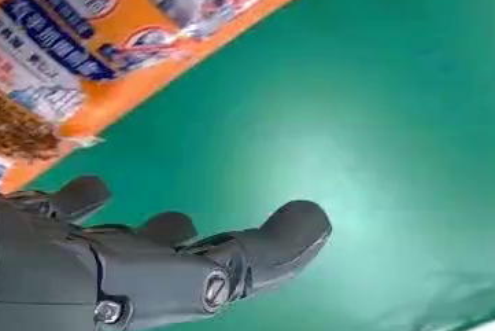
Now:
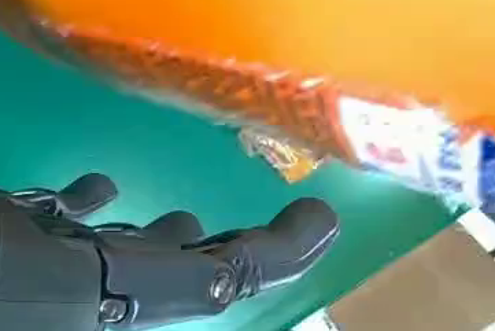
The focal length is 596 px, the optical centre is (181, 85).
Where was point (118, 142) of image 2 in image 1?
out of view
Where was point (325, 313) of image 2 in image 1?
out of view
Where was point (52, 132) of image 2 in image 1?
out of view
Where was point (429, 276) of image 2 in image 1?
out of view
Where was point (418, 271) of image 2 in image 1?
out of view
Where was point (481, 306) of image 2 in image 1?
out of view
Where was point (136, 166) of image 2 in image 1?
out of view
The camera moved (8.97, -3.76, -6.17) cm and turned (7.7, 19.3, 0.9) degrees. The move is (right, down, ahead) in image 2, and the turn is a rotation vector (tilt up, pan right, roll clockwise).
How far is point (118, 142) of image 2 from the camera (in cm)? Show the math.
Same point in image 1: out of view, so can't triangulate
Depth by eye ≈ 36.5 cm
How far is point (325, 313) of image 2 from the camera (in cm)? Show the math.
Same point in image 1: out of view, so can't triangulate
Depth by eye ≈ 76.5 cm
